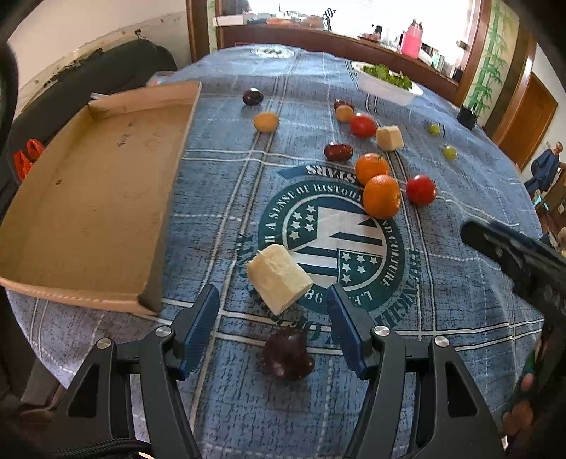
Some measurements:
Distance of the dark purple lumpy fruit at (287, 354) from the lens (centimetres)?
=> 9.7 centimetres
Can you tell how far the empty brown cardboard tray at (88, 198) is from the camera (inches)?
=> 6.1 inches
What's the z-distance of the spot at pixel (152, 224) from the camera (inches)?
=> 5.9 inches
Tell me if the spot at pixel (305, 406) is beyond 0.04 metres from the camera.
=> yep
